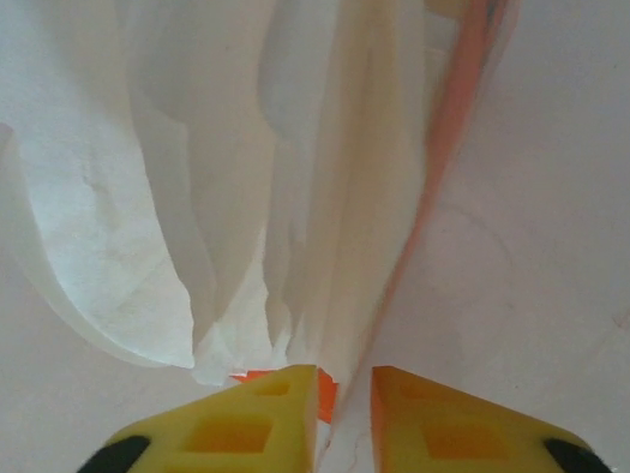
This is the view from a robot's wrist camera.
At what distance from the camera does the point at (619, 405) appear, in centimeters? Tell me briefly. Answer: Looking through the camera, the point at (619, 405) is about 14.9 centimeters away.
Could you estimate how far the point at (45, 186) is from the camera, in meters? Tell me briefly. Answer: The camera sees the point at (45, 186) at a depth of 0.184 meters.
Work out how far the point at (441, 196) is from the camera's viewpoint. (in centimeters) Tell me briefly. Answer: The distance between the lens and the point at (441, 196) is 15.8 centimeters.
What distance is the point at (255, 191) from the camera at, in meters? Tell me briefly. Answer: In camera coordinates, the point at (255, 191) has a depth of 0.171 meters.
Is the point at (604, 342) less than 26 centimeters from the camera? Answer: yes
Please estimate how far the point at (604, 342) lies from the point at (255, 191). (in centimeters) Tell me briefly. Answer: As the crow flies, the point at (604, 342) to the point at (255, 191) is 12.8 centimeters.
